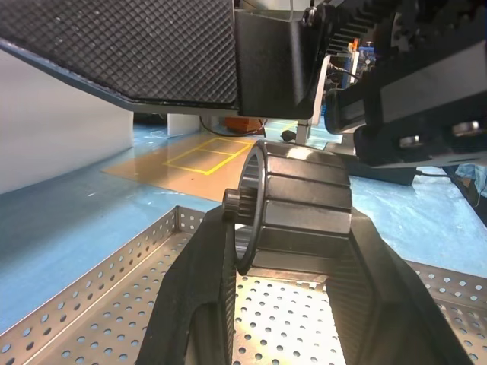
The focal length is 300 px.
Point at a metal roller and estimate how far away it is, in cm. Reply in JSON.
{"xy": [294, 217], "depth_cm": 7.0}
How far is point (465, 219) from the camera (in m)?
0.50
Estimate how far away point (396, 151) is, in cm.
5.9
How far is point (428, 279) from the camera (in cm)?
31.6
